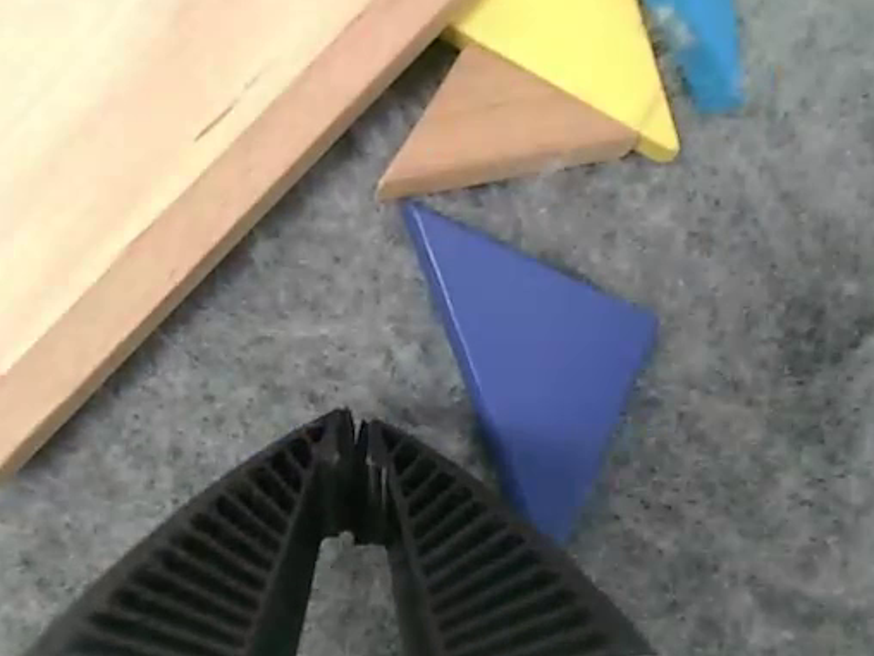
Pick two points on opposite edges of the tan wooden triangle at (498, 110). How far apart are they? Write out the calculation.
Actual size ≈ 2.3 cm
Endpoints: (488, 52), (511, 177)
Size in the image = sqrt((511 - 488)^2 + (177 - 52)^2) = 127 px
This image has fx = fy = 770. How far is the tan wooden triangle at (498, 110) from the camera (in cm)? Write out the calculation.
Distance = focal length * actual size / size in the image = 770 * 2.3 / 127 = 13.9 cm
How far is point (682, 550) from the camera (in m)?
0.14
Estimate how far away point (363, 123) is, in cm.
14.0
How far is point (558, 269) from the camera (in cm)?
14.1
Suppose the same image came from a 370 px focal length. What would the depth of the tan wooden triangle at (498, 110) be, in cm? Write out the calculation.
Distance = focal length * actual size / size in the image = 370 * 2.3 / 127 = 6.7 cm
